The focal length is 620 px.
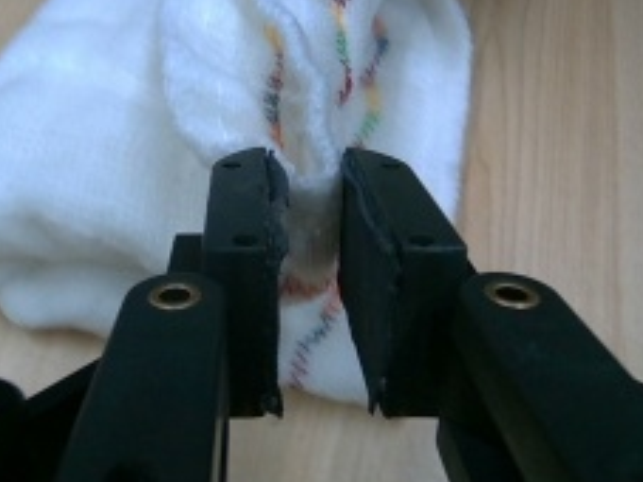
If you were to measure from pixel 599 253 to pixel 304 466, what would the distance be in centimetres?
9.5

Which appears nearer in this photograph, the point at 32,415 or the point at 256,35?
the point at 32,415

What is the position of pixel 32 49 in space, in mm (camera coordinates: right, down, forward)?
(-75, -50, 151)

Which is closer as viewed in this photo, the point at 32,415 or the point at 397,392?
the point at 32,415

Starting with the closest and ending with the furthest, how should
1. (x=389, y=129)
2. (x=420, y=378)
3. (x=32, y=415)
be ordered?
(x=32, y=415) < (x=420, y=378) < (x=389, y=129)

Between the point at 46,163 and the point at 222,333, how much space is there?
87 mm

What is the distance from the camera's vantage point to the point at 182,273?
77 mm

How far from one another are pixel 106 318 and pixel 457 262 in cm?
9.2

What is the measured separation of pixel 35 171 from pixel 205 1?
5.4 cm

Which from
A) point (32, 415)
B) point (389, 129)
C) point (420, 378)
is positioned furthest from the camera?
point (389, 129)

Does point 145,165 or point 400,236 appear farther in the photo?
point 145,165

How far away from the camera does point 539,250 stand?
0.168 m

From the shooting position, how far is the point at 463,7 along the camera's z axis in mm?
211

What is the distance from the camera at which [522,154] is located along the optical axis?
18.3cm

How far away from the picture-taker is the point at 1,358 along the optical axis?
144mm

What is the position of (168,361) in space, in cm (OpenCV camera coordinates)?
(-1.6, 1.3, 6.3)

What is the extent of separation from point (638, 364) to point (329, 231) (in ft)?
0.305

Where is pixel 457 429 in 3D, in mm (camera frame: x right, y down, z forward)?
(17, 24, 81)

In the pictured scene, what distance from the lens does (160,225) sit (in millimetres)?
130

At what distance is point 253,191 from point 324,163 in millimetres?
19

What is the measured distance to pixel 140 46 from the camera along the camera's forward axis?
0.153 meters

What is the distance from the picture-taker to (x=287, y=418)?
143 mm

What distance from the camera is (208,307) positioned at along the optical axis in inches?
2.82
